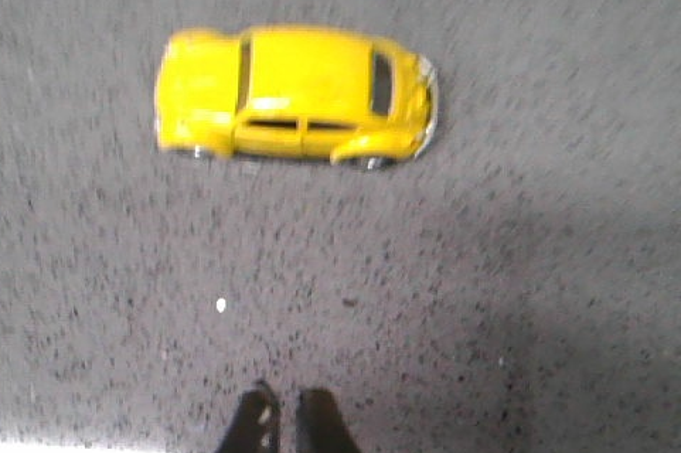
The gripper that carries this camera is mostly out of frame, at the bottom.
- the whole yellow beetle along-axis offset from the fingertips: 151 millimeters
- side offset from the fingertips to the whole yellow beetle: 7 millimeters right
